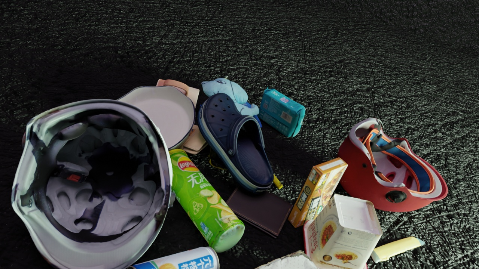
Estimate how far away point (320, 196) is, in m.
0.66
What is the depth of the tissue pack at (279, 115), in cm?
94.4
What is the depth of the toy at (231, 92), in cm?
88.1
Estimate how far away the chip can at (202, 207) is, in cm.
64.6
